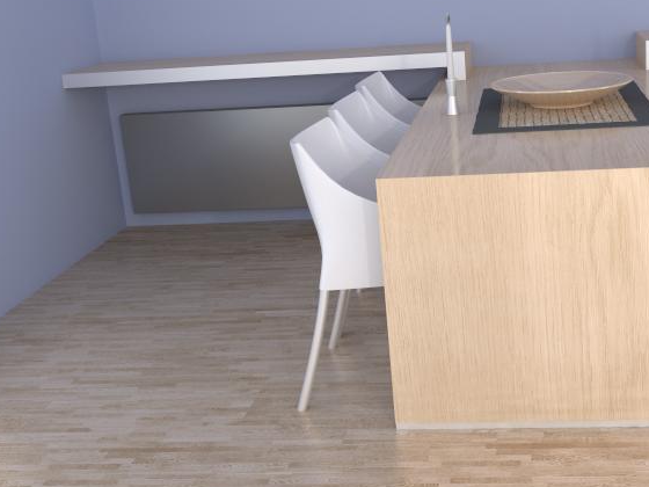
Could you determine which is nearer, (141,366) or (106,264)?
(141,366)

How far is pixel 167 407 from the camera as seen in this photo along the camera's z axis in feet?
10.4

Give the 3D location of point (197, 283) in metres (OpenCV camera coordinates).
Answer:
(-0.53, 0.17, 4.36)

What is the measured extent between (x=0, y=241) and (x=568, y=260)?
247 cm

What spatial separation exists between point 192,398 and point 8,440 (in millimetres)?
537

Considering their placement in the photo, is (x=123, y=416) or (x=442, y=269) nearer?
(x=442, y=269)

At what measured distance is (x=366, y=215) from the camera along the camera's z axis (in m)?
2.87

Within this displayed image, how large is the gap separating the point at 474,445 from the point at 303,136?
1065mm

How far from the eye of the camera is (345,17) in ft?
16.1

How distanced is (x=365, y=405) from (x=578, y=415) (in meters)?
0.64

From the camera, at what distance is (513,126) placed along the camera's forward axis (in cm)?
321

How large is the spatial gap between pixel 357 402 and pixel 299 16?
2445mm

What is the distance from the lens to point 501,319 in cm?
271

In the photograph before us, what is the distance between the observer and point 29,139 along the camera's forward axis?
4456 mm

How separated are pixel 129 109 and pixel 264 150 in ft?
2.40

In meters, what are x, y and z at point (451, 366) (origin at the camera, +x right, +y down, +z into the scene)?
(0.35, 0.34, 2.78)

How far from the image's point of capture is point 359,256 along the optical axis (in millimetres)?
2904

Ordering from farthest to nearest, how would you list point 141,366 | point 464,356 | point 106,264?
1. point 106,264
2. point 141,366
3. point 464,356

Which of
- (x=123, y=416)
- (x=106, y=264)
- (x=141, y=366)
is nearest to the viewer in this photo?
(x=123, y=416)

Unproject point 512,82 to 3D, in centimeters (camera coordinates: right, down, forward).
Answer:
(69, -59, 371)

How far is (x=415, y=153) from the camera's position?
2948mm

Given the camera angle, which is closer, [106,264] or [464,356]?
[464,356]

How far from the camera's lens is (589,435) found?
2.71 meters
